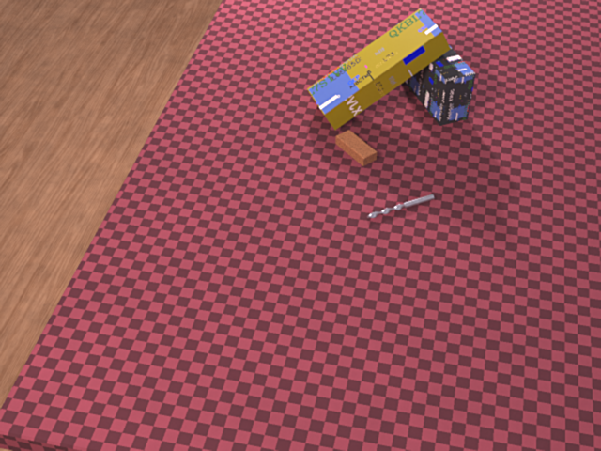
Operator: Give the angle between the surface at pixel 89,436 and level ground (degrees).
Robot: 0 degrees
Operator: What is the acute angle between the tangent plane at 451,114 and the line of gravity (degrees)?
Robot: 0 degrees
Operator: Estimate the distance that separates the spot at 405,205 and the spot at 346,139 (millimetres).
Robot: 118 millimeters
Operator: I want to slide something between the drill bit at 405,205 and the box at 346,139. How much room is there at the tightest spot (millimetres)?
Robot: 74 millimeters
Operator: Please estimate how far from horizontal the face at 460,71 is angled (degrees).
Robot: 1 degree
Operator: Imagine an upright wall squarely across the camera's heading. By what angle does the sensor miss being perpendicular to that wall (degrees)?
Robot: 45 degrees
